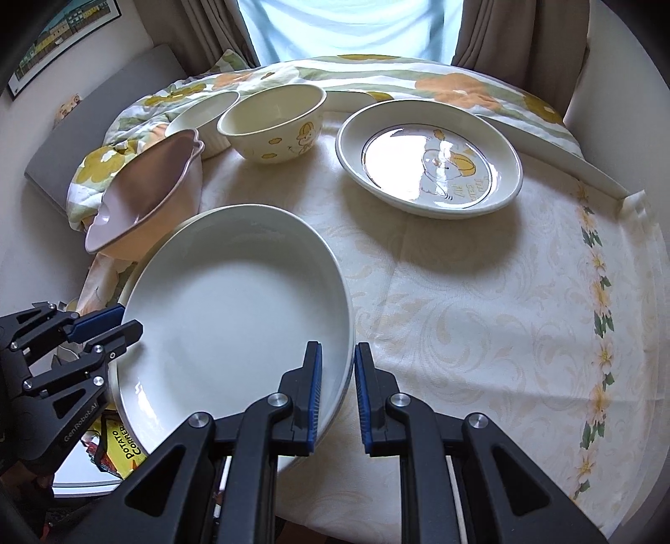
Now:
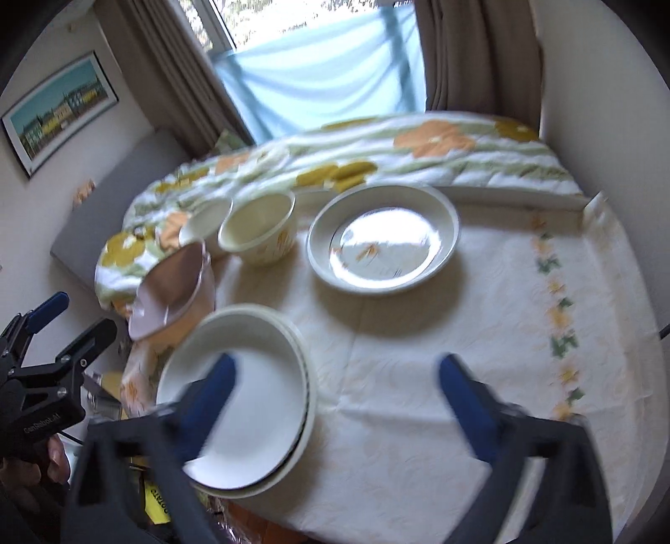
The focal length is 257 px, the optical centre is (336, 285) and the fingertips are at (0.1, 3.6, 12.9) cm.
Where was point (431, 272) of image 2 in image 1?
[490, 206]
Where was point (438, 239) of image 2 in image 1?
[495, 175]
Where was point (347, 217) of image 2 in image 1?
[385, 127]
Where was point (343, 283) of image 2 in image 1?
[383, 193]
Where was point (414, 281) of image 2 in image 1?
[472, 211]
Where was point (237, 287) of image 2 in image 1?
[232, 188]
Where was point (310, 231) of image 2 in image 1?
[339, 131]
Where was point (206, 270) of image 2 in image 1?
[195, 159]
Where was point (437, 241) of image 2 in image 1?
[494, 177]
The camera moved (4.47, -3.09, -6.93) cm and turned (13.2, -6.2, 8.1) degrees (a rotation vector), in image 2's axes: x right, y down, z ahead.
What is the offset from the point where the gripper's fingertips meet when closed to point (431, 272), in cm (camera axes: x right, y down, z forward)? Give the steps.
In image 1: (490, 206)
Lens distortion: too large to triangulate
Estimated depth ≈ 23.5 cm
Right of the camera ≈ 9.1 cm
Down from the camera ≈ -1.3 cm
Offset = (right, down, depth) - fingertips = (9.1, -1.3, 23.5) - (0.1, 3.6, 12.9) = (9.0, -4.9, 10.6) cm
Would the fingertips close on that exact spot? no
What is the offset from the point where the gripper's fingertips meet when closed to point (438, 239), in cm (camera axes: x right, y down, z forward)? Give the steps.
In image 1: (495, 175)
Lens distortion: too large to triangulate
Estimated depth ≈ 28.2 cm
Right of the camera ≈ 12.0 cm
Down from the camera ≈ -5.5 cm
Offset = (right, down, depth) - fingertips = (12.0, -5.5, 28.2) - (0.1, 3.6, 12.9) = (11.9, -9.1, 15.3) cm
Would the fingertips close on that exact spot? no
